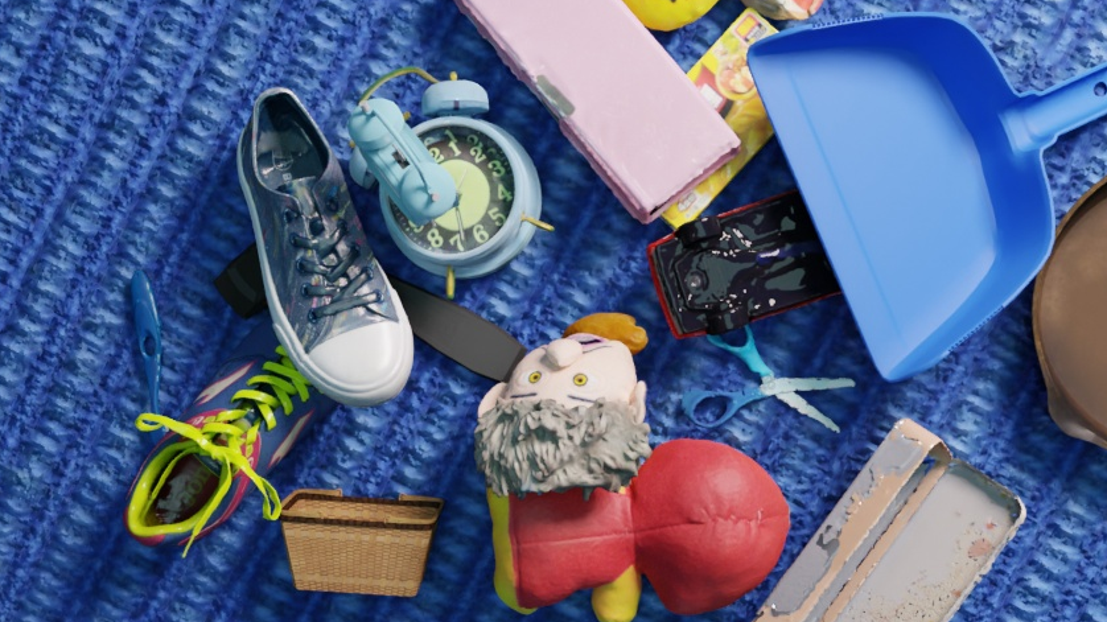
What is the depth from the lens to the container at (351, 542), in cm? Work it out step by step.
Edge pixels: (280, 516), (436, 527)
Real size across the line of sight ≈ 11.4 cm
Size in the image = √((436 − 280)² + (527 − 516)²) = 156 px
Focal length ≈ 1210 px
Depth = focal length × real size ÷ size in the image = 1210 × 11.4 ÷ 156 = 88.4 cm
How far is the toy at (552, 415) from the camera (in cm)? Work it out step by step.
Edge pixels: (590, 314), (589, 492)
Real size across the line of sight ≈ 12.1 cm
Size in the image = √((590 − 589)² + (492 − 314)²) = 178 px
Depth = focal length × real size ÷ size in the image = 1210 × 12.1 ÷ 178 = 82.3 cm
